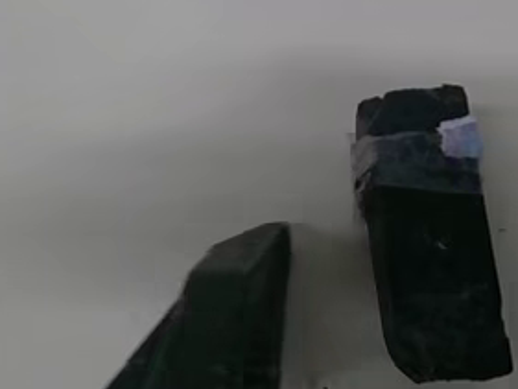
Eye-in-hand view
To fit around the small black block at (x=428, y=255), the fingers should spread 0.015 metres.
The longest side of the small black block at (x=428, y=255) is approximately 0.039 metres.
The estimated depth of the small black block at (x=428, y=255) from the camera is 0.094 metres.
